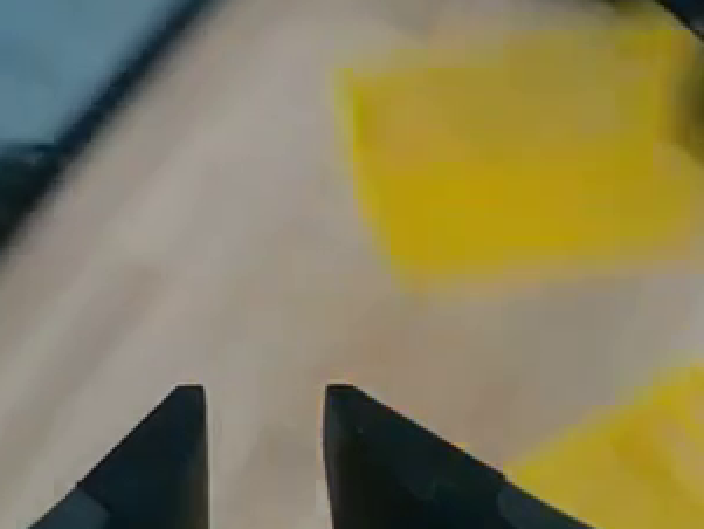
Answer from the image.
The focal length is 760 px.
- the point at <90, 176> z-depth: 48 centimeters.
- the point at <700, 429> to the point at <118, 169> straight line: 38 centimeters.
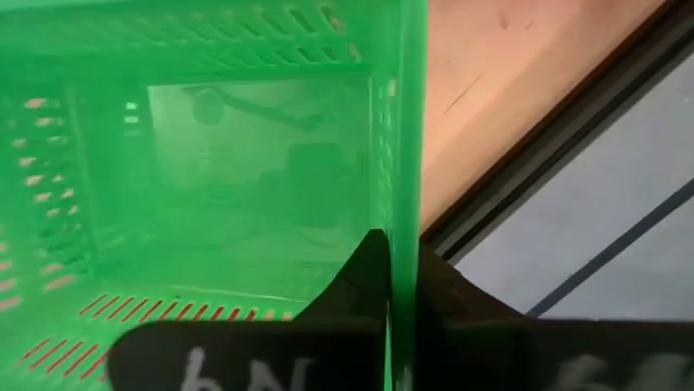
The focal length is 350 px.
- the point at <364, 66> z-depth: 17 centimeters.
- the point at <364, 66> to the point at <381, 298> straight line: 13 centimeters.
